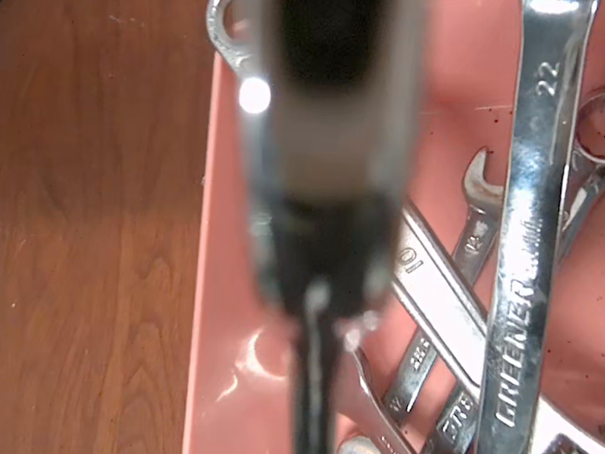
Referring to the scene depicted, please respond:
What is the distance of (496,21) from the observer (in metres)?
0.182

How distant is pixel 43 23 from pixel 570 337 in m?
0.373

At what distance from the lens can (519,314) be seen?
0.177 meters

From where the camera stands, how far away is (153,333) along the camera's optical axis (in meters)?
0.316

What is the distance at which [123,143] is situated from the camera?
34.5 centimetres

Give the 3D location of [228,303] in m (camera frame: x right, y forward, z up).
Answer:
(-0.026, 0.202, -0.025)

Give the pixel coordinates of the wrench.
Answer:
[335, 140]

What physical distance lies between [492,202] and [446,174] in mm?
25

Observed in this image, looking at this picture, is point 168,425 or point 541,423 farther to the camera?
point 168,425

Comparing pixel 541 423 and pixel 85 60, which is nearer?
pixel 541 423

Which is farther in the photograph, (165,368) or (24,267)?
(24,267)

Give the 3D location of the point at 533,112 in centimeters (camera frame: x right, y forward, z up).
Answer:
(6.9, 16.6, 3.2)

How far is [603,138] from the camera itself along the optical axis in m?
0.219

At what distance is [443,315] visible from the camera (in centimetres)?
19.0

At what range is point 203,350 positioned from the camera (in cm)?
19.2

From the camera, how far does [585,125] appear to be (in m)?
0.223

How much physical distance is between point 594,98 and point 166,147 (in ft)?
0.737

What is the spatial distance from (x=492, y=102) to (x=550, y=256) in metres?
0.086
